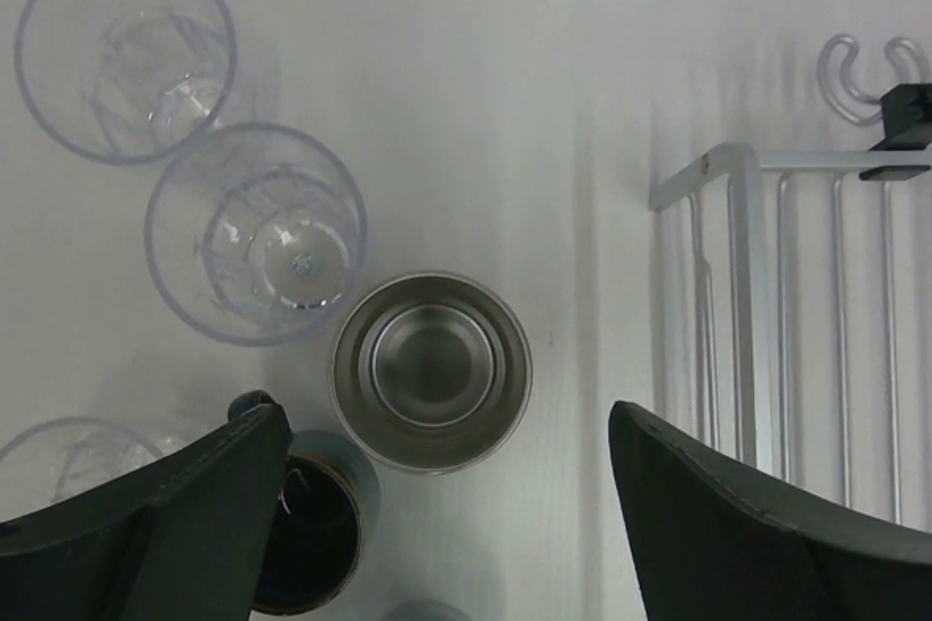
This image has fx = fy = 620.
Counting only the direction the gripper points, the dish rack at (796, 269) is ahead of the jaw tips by 15.2 centimetres.
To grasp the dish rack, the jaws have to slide right.
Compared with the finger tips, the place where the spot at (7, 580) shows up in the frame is lower.
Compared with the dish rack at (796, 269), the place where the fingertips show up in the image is lower.
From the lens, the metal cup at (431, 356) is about 31.2 centimetres away.
